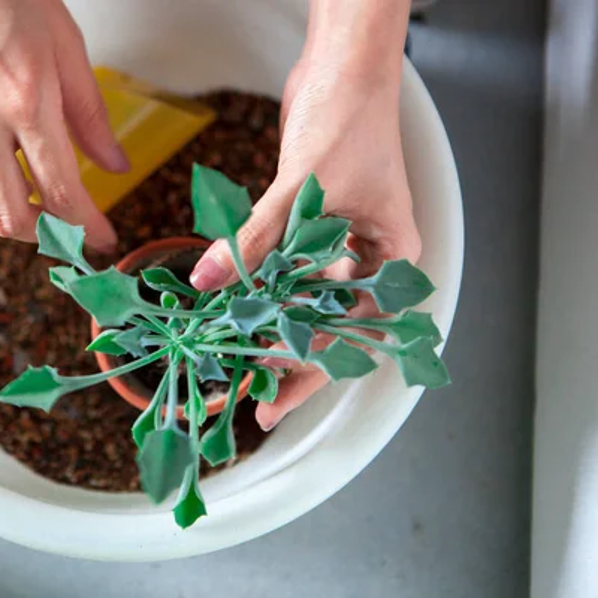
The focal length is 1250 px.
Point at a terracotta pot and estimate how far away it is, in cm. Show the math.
Pixel: (109, 361)
Edge pixels: (153, 241), (163, 413)
Size in the image = sqrt((163 - 153)**2 + (413 - 241)**2) = 172 px
True size ~ 9.1 cm
Distance from the camera = focal length * true size / size in the image = 1250 * 9.1 / 172 = 66.1 cm
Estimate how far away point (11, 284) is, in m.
0.718
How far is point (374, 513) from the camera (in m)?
0.728
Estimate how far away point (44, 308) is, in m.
0.716
